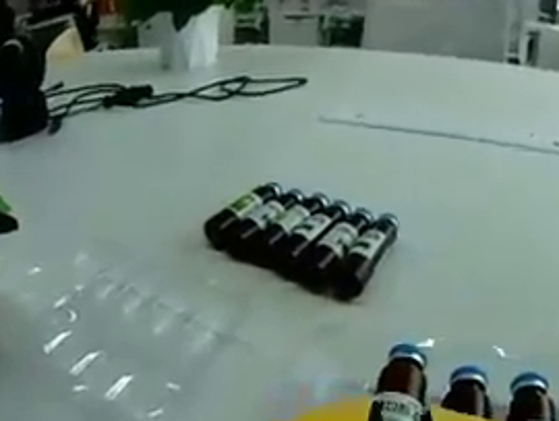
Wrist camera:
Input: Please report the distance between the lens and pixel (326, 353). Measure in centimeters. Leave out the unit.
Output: 19.4
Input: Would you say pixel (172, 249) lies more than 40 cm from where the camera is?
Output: No.
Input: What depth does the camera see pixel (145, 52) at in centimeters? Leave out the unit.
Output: 126.4
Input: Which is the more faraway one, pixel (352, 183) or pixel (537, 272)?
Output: pixel (352, 183)
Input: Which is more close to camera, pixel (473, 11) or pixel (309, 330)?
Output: pixel (309, 330)
